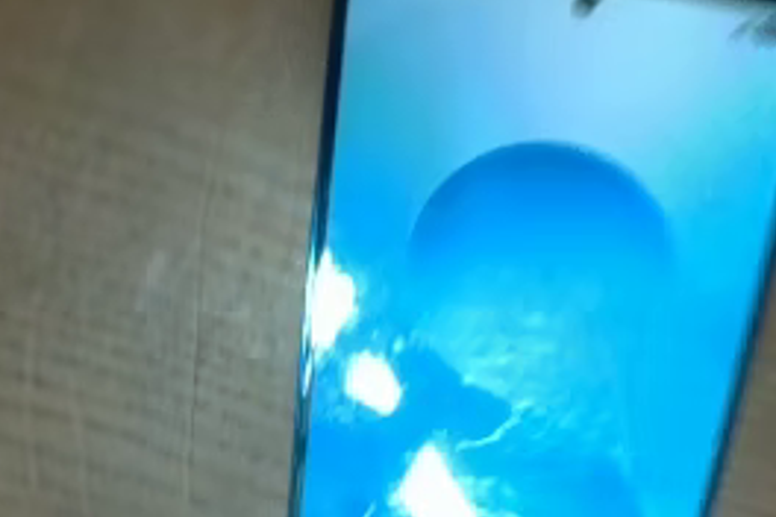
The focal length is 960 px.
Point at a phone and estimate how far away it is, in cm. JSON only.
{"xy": [571, 101], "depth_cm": 14.5}
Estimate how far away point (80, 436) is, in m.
0.174
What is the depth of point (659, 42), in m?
0.142
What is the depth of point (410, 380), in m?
0.159
